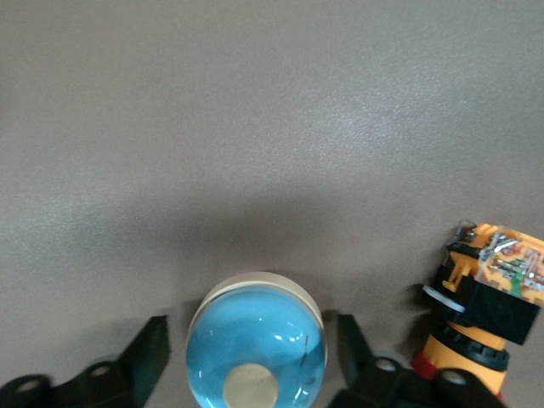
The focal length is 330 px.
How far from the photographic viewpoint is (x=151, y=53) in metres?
0.147

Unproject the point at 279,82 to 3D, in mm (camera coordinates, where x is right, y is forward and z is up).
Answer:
(2, 144, 54)

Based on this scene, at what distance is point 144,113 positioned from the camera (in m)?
0.149

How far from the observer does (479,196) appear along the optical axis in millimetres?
143

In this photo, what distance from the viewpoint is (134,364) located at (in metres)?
0.116

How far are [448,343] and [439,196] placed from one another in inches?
2.37

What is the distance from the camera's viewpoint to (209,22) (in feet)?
0.473

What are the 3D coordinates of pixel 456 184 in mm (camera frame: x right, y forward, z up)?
(80, 143, 9)

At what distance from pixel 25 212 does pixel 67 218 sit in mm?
22

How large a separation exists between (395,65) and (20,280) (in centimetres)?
20.2

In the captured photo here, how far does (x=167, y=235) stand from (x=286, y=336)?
0.073 m

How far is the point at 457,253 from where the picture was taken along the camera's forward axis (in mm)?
137

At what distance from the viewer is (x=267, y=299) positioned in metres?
0.125

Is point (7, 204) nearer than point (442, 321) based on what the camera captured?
No

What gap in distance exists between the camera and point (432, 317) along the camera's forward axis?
148 mm

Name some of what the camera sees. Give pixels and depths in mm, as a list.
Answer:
- blue bell [255,341]: 117 mm
